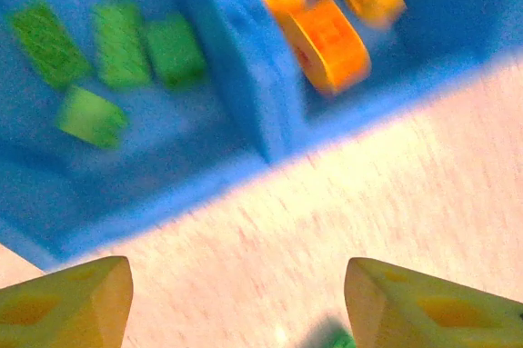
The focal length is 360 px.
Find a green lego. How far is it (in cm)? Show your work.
Position in the image: (178, 61)
Edge pixels: (161, 20), (188, 84)
Size in pixels = √((188 − 161)² + (84 − 20)²) = 69 px
Real size ≈ 4.8 cm
Distance = focal length × real size ÷ size in pixels = 360 × 4.8 ÷ 69 = 25.0 cm
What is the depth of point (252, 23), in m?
0.166
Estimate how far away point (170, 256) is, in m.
0.250
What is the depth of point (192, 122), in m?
0.268
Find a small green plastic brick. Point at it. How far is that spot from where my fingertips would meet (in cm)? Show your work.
Where the fingertips would meet: pixel (236, 276), depth ≈ 9.3 cm
Small green plastic brick: pixel (59, 61), depth ≈ 25.6 cm
Forward = object depth − fingertip depth = 25.6 − 9.3 = 16.3 cm
Right of the fingertips ≈ -12.7 cm
Down from the fingertips ≈ -9.6 cm
Distance = √(forward² + right² + down²) = √(16.3² + (-12.7)² + (-9.6)²) = 22.8 cm
